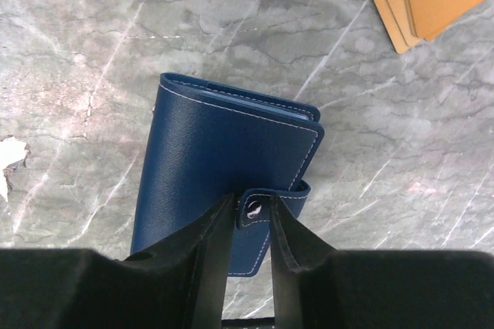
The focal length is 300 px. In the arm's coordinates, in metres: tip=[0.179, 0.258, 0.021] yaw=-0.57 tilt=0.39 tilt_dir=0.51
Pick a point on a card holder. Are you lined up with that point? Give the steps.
Card holder: pixel (236, 137)
Spot straight below the gripper: (249, 200)
Error right in the picture ≈ -0.005 m
Error up in the picture ≈ 0.035 m
Picture right, in the arm's axes = (cos(yaw), sin(yaw)) = (cos(-0.57), sin(-0.57)) = (0.842, -0.540)
Picture up, in the arm's axes = (-sin(yaw), cos(yaw)) = (0.540, 0.842)
Move = error right × picture right + error up × picture up = -0.005 × (0.842, -0.540) + 0.035 × (0.540, 0.842) = (0.015, 0.032) m
Goal = tip + move = (0.179, 0.258) + (0.015, 0.032) = (0.194, 0.290) m
Distance to move = √(0.015² + 0.032²) = 0.035 m
Lined up (within 0.02 m)? 0.035 ≥ 0.02, so no
